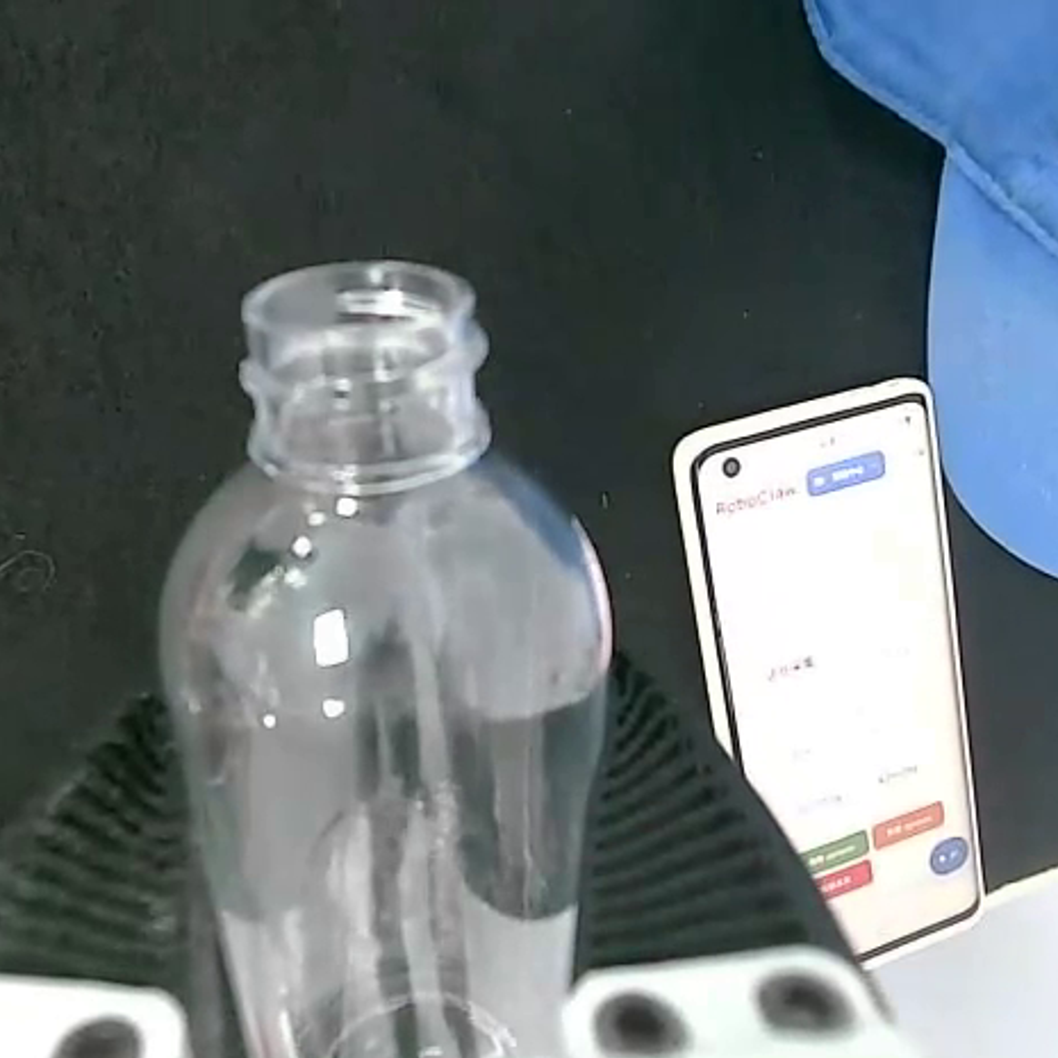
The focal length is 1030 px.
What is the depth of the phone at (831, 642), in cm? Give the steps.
Physical size ≈ 15.7 cm
Opposite edges: (798, 405), (877, 962)
Size in the image = √((877 - 798)² + (962 - 405)²) = 563 px
Distance from the camera = focal length · physical size / size in the image = 1030 · 15.7 / 563 = 28.7 cm
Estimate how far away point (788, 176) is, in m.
0.253
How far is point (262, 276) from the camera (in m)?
0.224
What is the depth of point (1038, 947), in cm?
30.4
